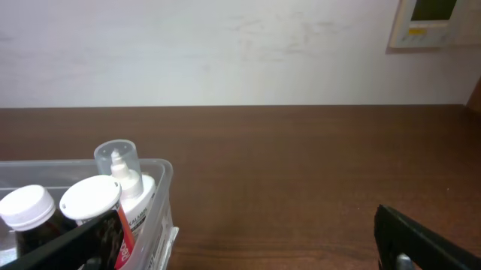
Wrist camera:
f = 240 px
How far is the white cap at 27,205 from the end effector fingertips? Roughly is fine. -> About 0.18 m.
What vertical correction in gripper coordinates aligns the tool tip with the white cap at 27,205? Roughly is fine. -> 0.05 m down.
